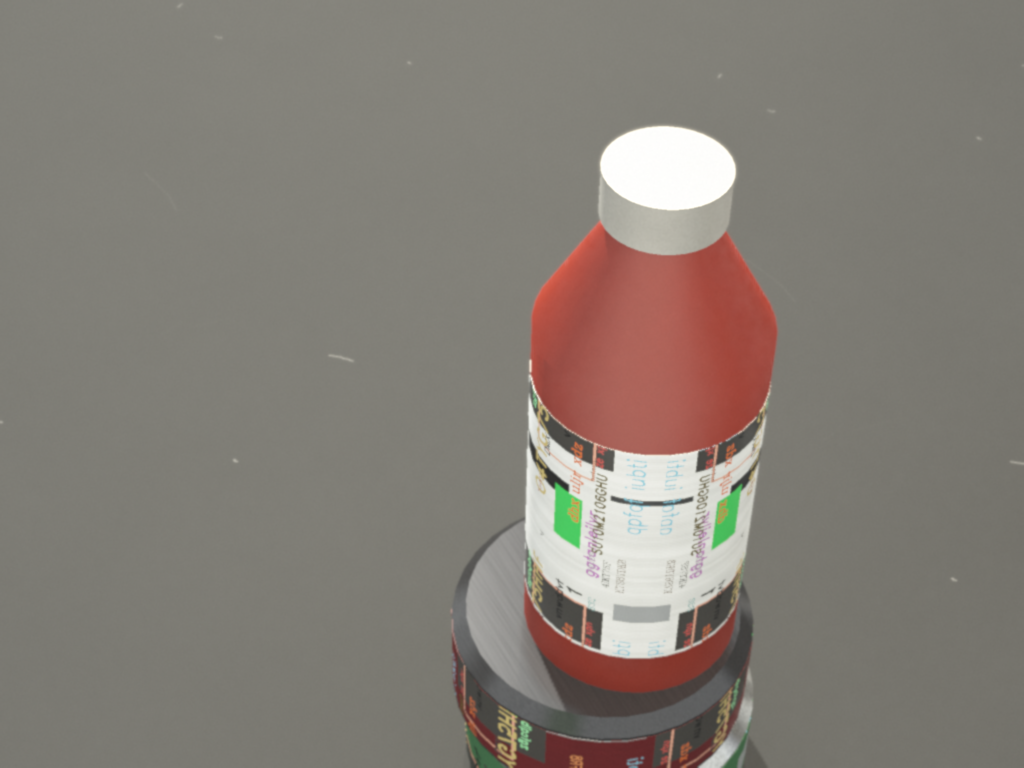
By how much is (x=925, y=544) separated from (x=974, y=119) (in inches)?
9.83

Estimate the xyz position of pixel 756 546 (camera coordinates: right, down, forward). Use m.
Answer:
(0.083, 0.055, 0.642)

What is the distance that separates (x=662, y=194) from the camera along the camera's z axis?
41.8cm

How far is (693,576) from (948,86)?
1.387 feet

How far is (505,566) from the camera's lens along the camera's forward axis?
543mm

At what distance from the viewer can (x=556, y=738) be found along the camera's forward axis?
509 mm

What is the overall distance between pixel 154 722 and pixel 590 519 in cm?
19.0

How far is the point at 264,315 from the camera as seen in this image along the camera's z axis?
72.2cm

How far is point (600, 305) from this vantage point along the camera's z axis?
1.428 feet

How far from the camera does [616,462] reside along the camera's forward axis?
0.451 meters

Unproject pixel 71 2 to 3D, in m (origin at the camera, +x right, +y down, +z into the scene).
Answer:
(-0.203, -0.176, 0.875)

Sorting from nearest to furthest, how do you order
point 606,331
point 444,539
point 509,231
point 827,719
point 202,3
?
point 606,331 < point 827,719 < point 444,539 < point 509,231 < point 202,3

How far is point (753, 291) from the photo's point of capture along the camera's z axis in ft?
1.466

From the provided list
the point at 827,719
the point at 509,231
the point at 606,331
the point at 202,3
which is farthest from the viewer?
the point at 202,3

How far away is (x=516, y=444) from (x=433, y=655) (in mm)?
98

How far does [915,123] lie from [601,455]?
16.35 inches

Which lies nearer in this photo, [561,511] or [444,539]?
[561,511]

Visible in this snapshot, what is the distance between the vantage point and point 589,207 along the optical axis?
0.772 meters

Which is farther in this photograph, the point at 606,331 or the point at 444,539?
the point at 444,539

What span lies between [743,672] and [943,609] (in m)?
0.125

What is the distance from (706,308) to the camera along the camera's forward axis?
1.420ft

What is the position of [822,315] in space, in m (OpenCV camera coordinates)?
(0.119, -0.026, 0.726)

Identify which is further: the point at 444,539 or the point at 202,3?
the point at 202,3
